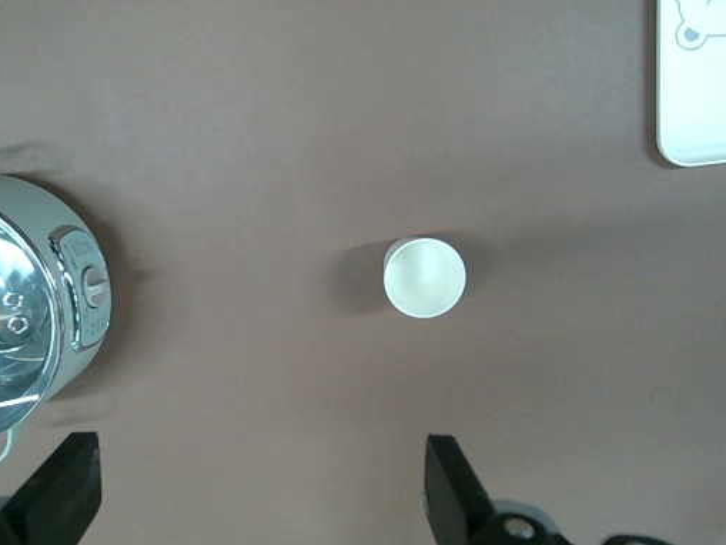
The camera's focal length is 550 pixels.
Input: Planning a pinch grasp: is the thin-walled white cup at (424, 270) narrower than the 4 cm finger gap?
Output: No
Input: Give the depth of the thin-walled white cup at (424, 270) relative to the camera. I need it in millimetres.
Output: Depth: 561 mm.
